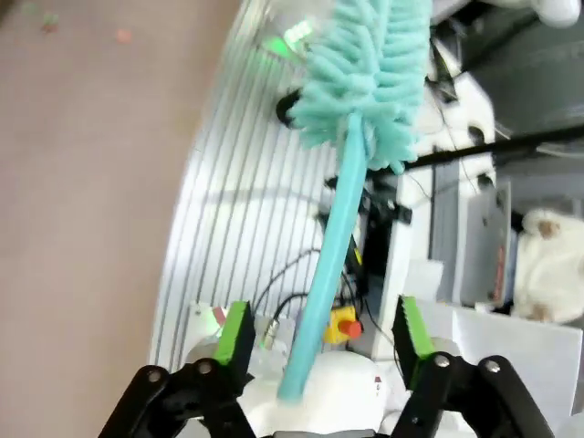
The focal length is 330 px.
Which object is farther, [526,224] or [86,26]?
[526,224]

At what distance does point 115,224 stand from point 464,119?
111.2 centimetres

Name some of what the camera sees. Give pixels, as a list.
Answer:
- teal handle (333,237)

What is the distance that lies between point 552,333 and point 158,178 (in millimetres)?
619

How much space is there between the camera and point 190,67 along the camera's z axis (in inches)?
18.51

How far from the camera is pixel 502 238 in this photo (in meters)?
0.777

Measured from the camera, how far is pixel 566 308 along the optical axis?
102.6 centimetres

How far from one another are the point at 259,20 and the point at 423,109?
520 millimetres

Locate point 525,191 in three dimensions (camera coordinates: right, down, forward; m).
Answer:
(1.711, -0.242, 2.016)

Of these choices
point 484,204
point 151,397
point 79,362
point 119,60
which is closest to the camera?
point 151,397

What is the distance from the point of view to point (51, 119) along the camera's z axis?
13.93 inches

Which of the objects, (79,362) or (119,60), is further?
(119,60)

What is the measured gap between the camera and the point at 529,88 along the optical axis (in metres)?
2.163

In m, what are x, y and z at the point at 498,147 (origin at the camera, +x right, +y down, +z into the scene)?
(0.264, -0.098, 0.361)

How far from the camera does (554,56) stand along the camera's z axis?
6.347 ft

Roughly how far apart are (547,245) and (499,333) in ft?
3.476

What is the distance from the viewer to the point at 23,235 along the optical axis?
333mm

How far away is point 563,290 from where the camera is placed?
1047 millimetres
